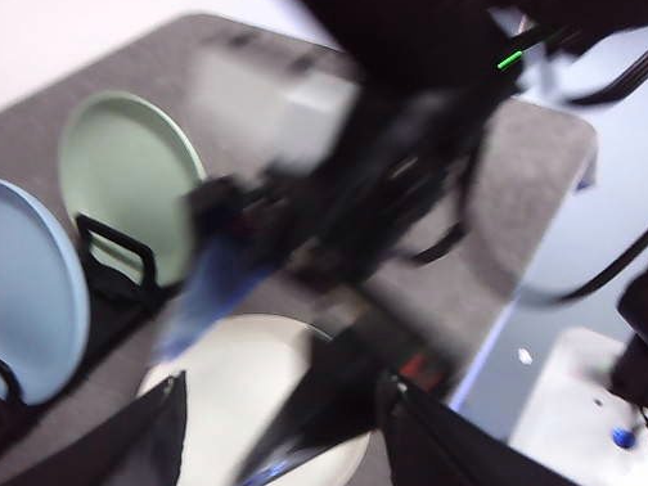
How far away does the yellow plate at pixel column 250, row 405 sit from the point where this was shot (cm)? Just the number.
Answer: 52.8
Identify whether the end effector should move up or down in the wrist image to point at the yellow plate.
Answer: down
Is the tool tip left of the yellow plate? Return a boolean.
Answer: false
